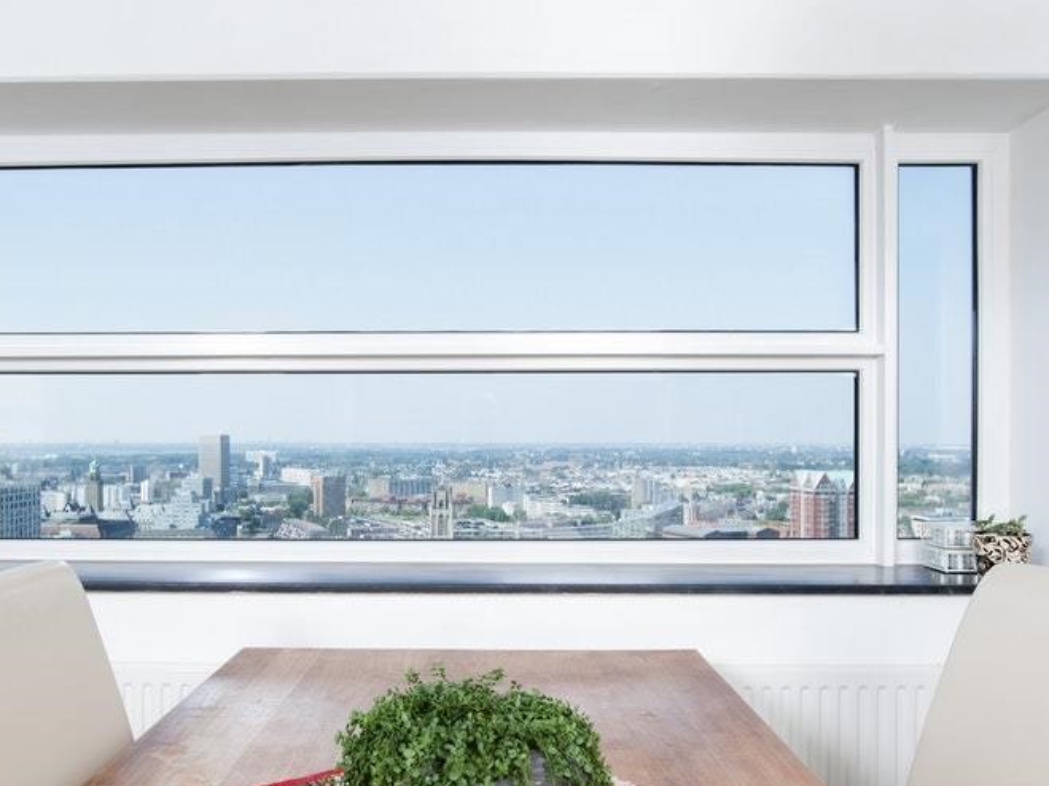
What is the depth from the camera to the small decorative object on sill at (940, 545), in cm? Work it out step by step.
Opposite edges: (912, 528), (974, 528)
Real size across the view ≈ 15.4 cm
Apparent size = 974 − 912 = 62 px
Focal length ≈ 1030 px
Depth = focal length × real size / apparent size = 1030 × 15.4 / 62 = 255.8 cm
